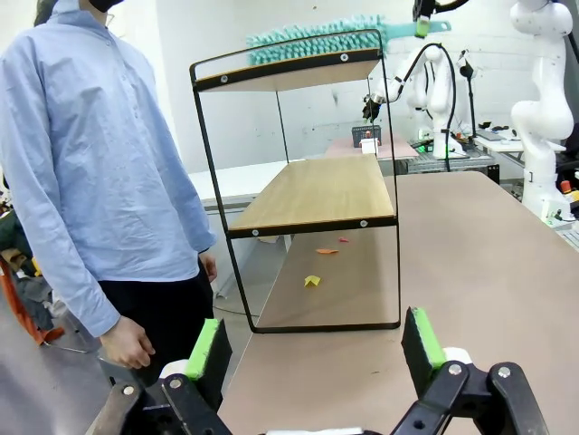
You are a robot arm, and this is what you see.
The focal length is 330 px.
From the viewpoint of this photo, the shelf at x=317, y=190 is forty-eight centimetres away.
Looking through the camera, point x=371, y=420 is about twenty-nine centimetres away.
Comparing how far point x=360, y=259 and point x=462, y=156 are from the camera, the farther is point x=462, y=156.
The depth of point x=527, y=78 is two hundred eighty-three centimetres.
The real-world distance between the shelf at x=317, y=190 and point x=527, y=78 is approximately three hundred ninety-eight centimetres.
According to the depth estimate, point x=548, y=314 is thirty-five centimetres from the camera.
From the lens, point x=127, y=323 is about forty-nine centimetres away.
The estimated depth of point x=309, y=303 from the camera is fifty centimetres.
